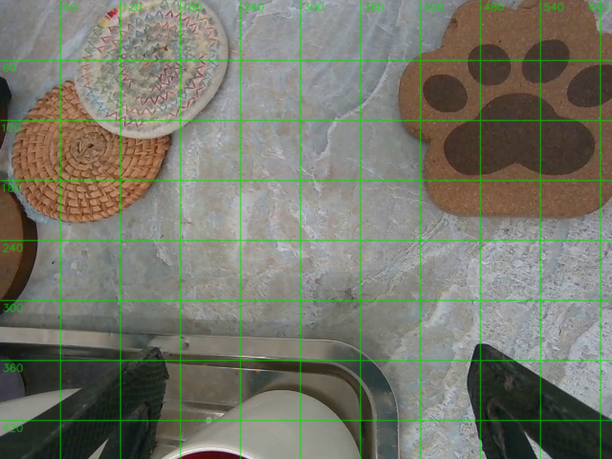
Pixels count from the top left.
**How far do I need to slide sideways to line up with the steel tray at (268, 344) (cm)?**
Should be 2.6 centimetres left.

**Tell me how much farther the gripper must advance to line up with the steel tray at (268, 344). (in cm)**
Approx. 8.8 centimetres.

